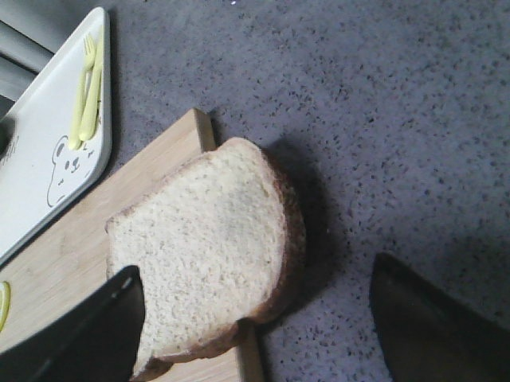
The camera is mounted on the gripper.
| nearest to gripper (the bread | the white tray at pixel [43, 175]) | the bread |
